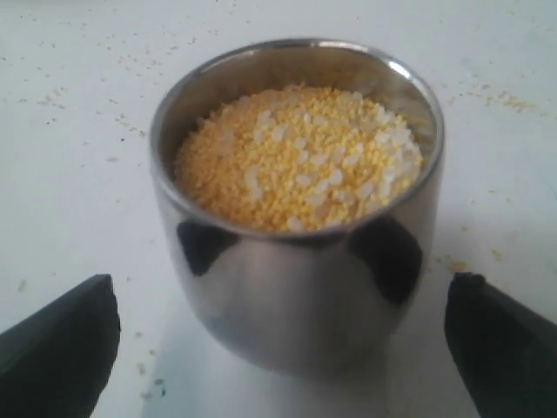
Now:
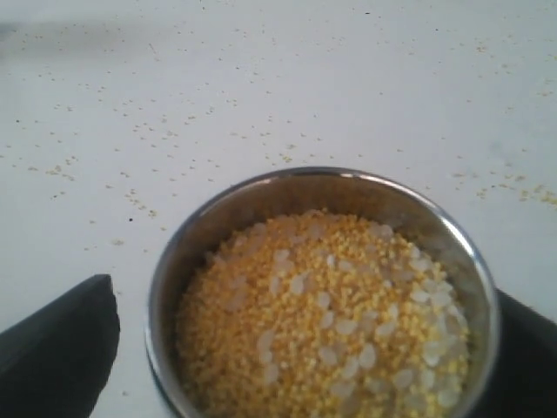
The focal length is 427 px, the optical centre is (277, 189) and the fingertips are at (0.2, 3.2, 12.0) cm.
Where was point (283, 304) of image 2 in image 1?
[265, 148]
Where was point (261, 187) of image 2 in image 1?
[246, 61]
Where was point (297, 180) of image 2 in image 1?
[278, 57]
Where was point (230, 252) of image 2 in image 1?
[218, 118]
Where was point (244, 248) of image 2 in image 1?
[231, 114]
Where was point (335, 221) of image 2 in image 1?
[311, 91]
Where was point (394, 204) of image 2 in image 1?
[364, 73]
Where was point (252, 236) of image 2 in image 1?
[238, 105]
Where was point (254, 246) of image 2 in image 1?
[240, 112]
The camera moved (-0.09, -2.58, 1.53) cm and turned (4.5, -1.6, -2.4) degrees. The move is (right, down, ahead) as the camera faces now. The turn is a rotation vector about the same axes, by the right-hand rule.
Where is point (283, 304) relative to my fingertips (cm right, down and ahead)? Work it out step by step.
Same point in image 1: (265, 148)
Lens distortion: small
With the camera's turn undone = (265, 148) rotated by (-4.5, 1.6, 2.4) degrees = (278, 181)
Shift in y = 181 - 304 = -123 px
Pixels from centre = 181 - 189 = -8 px
Depth = (focal length × move down - pixels from centre × move ahead) / shift = (427 × (-2.58) - (-8) × 1.53) / (-123) = (-1101.66 - (-12.24)) / (-123) = -1089.42 / (-123) = 8.9 cm
Right of the camera = (x - centre x) × depth / focal length = (283 - 277) × 8.9 / 427 = 0.1 cm
Down from the camera = (y - centre y) × depth / focal length = (304 - 189) × 8.9 / 427 = 2.4 cm
From the fingertips = (right, down, depth) - fingertips = (0.1, 2.4, 8.9) - (0.2, 3.2, 12.0) = (-0.1, -0.8, -3.1) cm
If I closed now, would that point be between the fingertips? no
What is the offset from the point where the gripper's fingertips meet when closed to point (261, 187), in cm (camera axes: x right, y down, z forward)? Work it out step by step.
Same point in image 1: (246, 61)
Lens distortion: small
With the camera's turn undone = (246, 61) rotated by (-4.5, 1.6, 2.4) degrees = (263, 96)
Shift in y = 96 - 187 = -91 px
Pixels from centre = 96 - 189 = -93 px
Depth = (focal length × move down - pixels from centre × move ahead) / shift = (427 × (-2.58) - (-93) × 1.53) / (-91) = (-1101.66 - (-142.29)) / (-91) = -959.37 / (-91) = 10.5 cm
Right of the camera = (x - centre x) × depth / focal length = (261 - 277) × 10.5 / 427 = -0.4 cm
Down from the camera = (y - centre y) × depth / focal length = (187 - 189) × 10.5 / 427 = 0.0 cm
From the fingertips = (right, down, depth) - fingertips = (-0.4, 0.0, 10.5) - (0.2, 3.2, 12.0) = (-0.6, -3.2, -1.5) cm
If I closed now, would that point be between the fingertips? no
